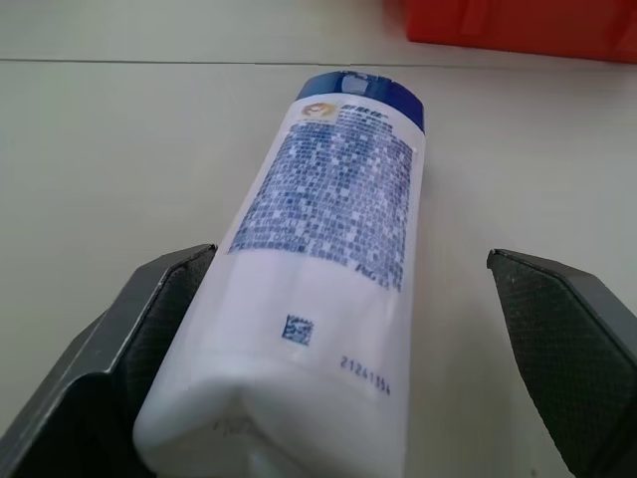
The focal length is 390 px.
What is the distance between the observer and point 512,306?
87mm

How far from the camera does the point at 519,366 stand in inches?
3.21

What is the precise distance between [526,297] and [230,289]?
0.198 feet

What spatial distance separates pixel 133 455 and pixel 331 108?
0.099 metres

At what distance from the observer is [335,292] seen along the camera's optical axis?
0.235 ft

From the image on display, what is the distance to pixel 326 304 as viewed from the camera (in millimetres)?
70

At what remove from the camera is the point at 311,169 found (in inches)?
3.78

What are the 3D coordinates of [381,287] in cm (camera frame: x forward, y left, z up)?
(7.8, -1.3, -1.0)

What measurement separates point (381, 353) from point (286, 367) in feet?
0.065

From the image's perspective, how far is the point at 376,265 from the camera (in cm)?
8.0

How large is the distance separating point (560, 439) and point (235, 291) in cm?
6.3

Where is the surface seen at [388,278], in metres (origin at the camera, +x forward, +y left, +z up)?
(0.080, -0.015, -0.008)

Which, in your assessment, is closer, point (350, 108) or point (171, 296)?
point (171, 296)

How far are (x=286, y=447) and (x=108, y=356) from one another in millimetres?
30

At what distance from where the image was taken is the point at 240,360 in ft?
0.200

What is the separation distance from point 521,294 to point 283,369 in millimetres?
55

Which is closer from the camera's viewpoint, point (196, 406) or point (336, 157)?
point (196, 406)

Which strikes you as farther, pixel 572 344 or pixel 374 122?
pixel 374 122

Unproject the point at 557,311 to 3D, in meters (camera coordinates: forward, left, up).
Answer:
(0.070, -0.044, -0.013)

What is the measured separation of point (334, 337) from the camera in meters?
0.068

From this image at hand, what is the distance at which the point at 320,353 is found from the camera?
0.213 feet
